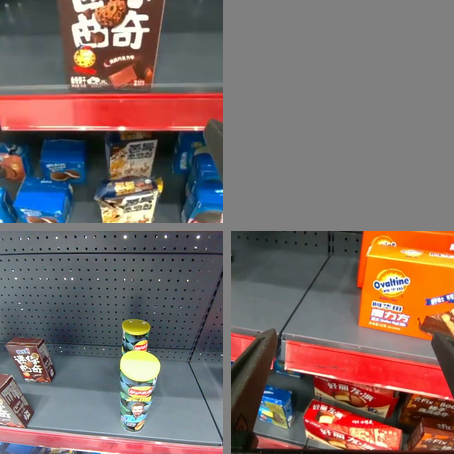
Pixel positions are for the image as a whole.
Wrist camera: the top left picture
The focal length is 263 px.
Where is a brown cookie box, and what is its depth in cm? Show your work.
Pixel: (111, 38)
Opposite edges: (63, 42), (158, 42)
Apparent span = 158 - 63 = 95 px
Actual span ≈ 8.7 cm
Distance = focal length × actual span / apparent span = 263 × 8.7 / 95 = 24.1 cm
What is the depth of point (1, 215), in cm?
56.1
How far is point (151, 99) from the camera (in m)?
0.274
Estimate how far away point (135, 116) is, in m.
0.283
